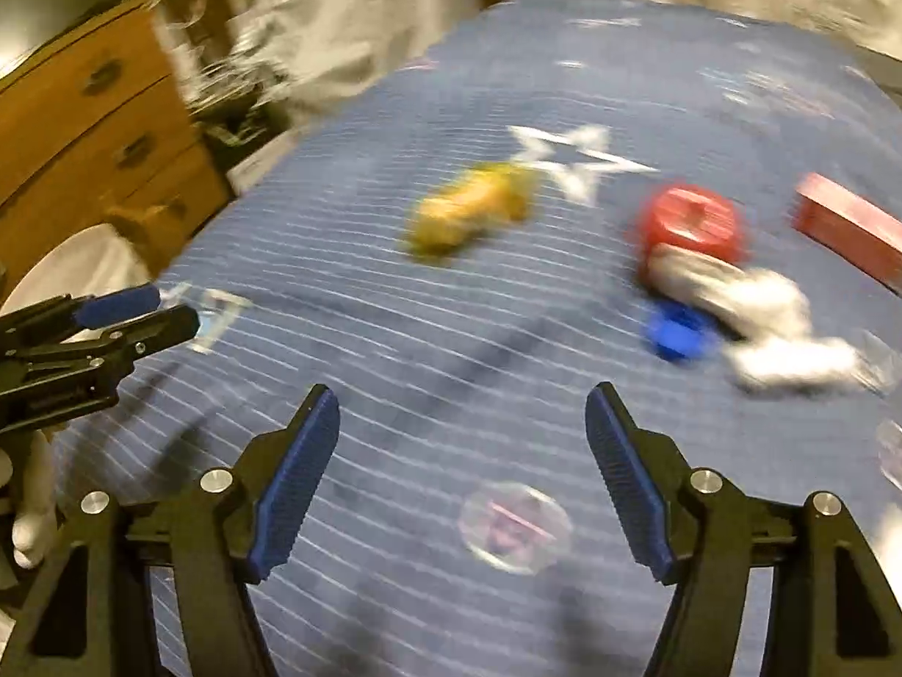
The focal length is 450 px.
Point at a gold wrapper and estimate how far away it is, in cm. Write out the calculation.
Location: (489, 195)
Endpoints: (459, 178), (482, 232)
Apparent size = sqrt((482 - 459)^2 + (232 - 178)^2) = 59 px
True size ≈ 4.5 cm
Depth = focal length * true size / apparent size = 450 * 4.5 / 59 = 34.3 cm
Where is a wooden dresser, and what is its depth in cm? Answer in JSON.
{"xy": [85, 135], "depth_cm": 61.6}
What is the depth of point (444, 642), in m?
0.15
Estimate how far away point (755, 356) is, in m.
0.22
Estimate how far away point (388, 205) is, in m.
0.39
